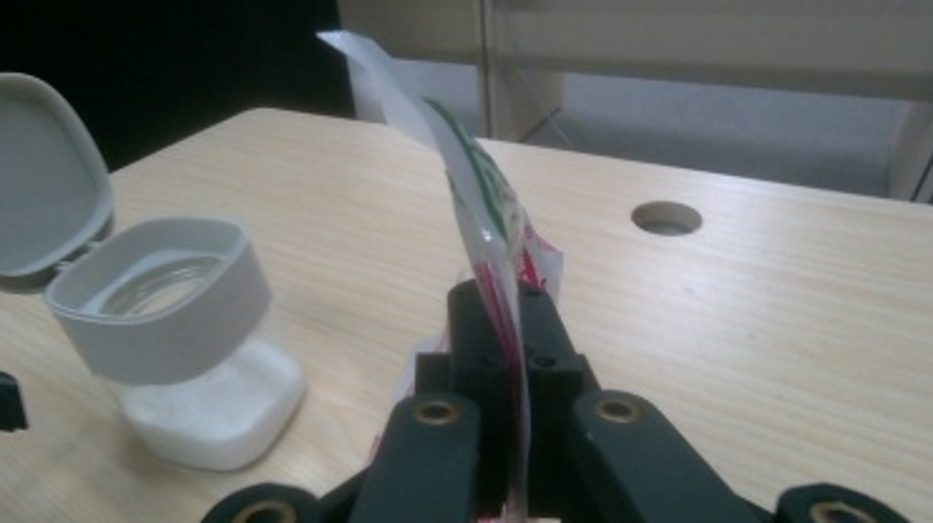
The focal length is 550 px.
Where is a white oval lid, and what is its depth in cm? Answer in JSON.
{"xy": [11, 197], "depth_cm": 22.6}
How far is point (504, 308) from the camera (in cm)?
8.8
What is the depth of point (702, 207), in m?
0.410
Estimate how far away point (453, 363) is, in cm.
8.0
